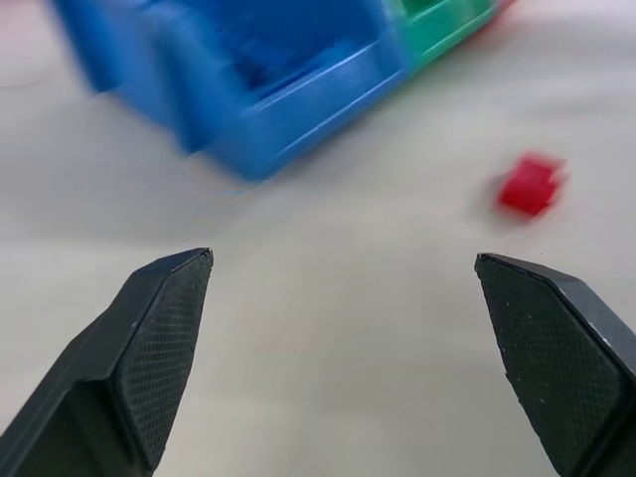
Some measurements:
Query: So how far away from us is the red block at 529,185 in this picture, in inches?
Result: 7.4 in
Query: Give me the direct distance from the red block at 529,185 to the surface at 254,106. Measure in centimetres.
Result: 13.4 cm
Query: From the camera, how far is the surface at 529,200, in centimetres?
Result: 18.6 cm
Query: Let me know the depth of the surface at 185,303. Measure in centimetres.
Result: 8.1 cm
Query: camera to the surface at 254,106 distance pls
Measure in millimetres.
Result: 168 mm
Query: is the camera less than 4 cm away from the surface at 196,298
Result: no
